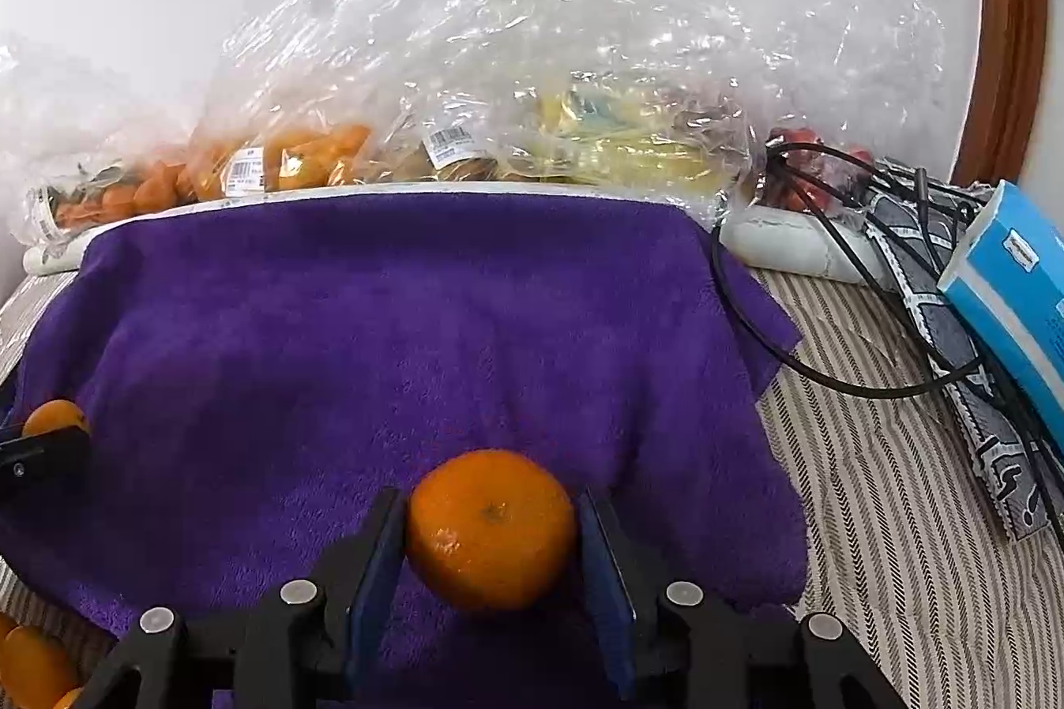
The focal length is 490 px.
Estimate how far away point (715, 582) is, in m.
0.093
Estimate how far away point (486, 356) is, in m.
0.185
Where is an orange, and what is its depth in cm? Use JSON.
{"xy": [490, 539], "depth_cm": 9.8}
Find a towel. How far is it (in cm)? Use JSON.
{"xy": [261, 365], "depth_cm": 19.3}
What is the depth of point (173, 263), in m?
0.240
